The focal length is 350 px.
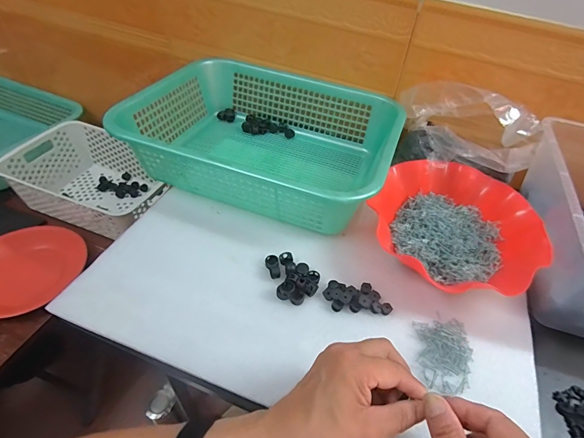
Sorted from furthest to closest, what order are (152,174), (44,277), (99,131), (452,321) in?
(99,131), (44,277), (152,174), (452,321)

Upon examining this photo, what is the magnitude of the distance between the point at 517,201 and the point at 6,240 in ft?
2.917

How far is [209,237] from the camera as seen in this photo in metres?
0.480

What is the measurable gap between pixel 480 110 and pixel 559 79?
4.29 inches

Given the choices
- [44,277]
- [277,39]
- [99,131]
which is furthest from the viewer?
[99,131]

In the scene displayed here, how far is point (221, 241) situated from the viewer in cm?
47.4

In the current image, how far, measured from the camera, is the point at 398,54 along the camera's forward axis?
54.8 cm

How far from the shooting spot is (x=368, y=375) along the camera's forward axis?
0.260 metres

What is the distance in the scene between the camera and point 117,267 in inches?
17.25

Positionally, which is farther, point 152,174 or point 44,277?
point 44,277

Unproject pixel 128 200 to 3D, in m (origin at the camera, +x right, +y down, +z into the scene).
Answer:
(-0.372, -0.043, 0.830)

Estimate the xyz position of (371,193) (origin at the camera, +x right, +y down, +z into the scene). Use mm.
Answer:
(95, -30, 408)

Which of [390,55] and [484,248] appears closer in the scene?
[484,248]

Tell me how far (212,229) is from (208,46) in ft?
1.353

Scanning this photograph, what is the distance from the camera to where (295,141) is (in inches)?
25.75

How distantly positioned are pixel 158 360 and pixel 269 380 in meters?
0.119

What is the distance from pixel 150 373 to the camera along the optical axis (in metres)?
0.878

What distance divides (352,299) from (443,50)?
400 millimetres

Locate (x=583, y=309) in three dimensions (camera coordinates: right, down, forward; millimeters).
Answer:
(325, 101, 368)

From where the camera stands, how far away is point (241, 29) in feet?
2.142

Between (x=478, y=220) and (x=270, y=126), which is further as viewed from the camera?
(x=270, y=126)

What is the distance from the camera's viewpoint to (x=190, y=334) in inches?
15.76

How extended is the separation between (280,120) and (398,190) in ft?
0.928
